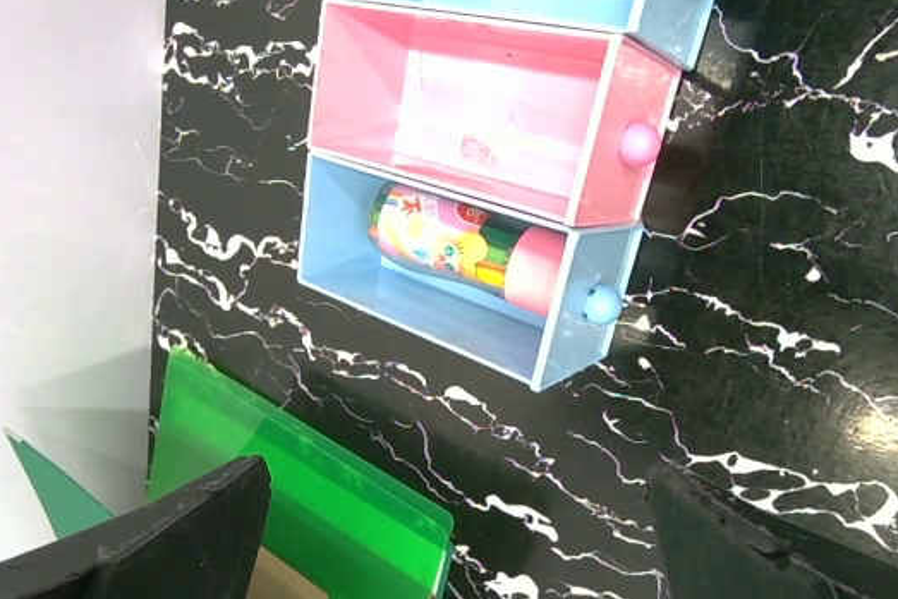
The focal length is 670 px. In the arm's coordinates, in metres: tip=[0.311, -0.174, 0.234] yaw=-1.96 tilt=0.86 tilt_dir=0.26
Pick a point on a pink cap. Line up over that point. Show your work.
Pink cap: pixel (538, 251)
Where the gripper would land: (720, 348)
Error right in the picture ≈ -0.080 m
Error up in the picture ≈ 0.045 m
Picture right, in the arm's axes = (cos(yaw), sin(yaw)) = (cos(-1.96), sin(-1.96)) = (-0.379, -0.925)
Picture up, in the arm's axes = (-sin(yaw), cos(yaw)) = (0.925, -0.379)
Move = error right × picture right + error up × picture up = -0.080 × (-0.379, -0.925) + 0.045 × (0.925, -0.379) = (0.072, 0.057) m
Target = tip + move = (0.311, -0.174) + (0.072, 0.057) = (0.383, -0.117) m
Distance to move = √(0.072² + 0.057²) = 0.092 m
Already lined up (within 0.02 m)? 0.092 ≥ 0.02, so no
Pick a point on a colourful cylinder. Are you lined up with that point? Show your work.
Colourful cylinder: pixel (442, 237)
Where the gripper would land: (720, 348)
Error right in the picture ≈ -0.138 m
Error up in the picture ≈ 0.050 m
Picture right, in the arm's axes = (cos(yaw), sin(yaw)) = (cos(-1.96), sin(-1.96)) = (-0.379, -0.925)
Picture up, in the arm's axes = (-sin(yaw), cos(yaw)) = (0.925, -0.379)
Move = error right × picture right + error up × picture up = -0.138 × (-0.379, -0.925) + 0.050 × (0.925, -0.379) = (0.099, 0.109) m
Target = tip + move = (0.311, -0.174) + (0.099, 0.109) = (0.410, -0.065) m
Distance to move = √(0.099² + 0.109²) = 0.147 m
Lined up (within 0.02 m)? 0.147 ≥ 0.02, so no
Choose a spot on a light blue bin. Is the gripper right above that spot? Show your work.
Light blue bin: pixel (660, 6)
Where the gripper would land: (720, 348)
Error right in the picture ≈ -0.021 m
Error up in the picture ≈ 0.142 m
Picture right, in the arm's axes = (cos(yaw), sin(yaw)) = (cos(-1.96), sin(-1.96)) = (-0.379, -0.925)
Picture up, in the arm's axes = (-sin(yaw), cos(yaw)) = (0.925, -0.379)
Move = error right × picture right + error up × picture up = -0.021 × (-0.379, -0.925) + 0.142 × (0.925, -0.379) = (0.139, -0.034) m
Target = tip + move = (0.311, -0.174) + (0.139, -0.034) = (0.450, -0.208) m
Distance to move = √(0.139² + (-0.034)²) = 0.143 m
Lined up (within 0.02 m)? 0.143 ≥ 0.02, so no
